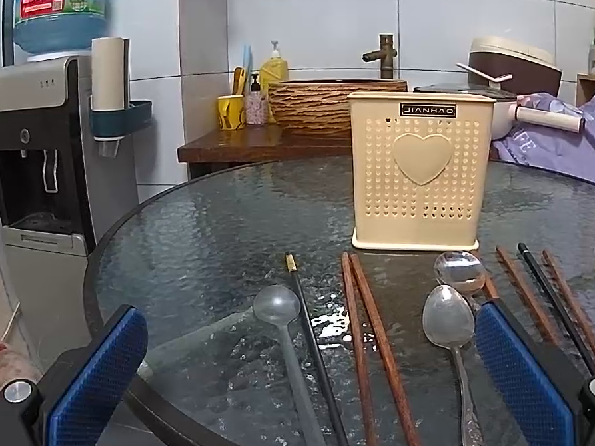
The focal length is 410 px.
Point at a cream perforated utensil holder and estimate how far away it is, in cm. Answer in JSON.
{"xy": [419, 173], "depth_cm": 38.3}
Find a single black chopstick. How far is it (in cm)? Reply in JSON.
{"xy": [316, 351], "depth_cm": 26.2}
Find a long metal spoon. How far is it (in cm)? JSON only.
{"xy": [457, 371], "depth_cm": 23.2}
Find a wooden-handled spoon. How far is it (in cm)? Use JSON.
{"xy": [459, 272], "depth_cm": 32.4}
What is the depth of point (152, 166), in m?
1.08
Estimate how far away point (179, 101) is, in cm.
102.6
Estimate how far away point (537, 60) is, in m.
1.06
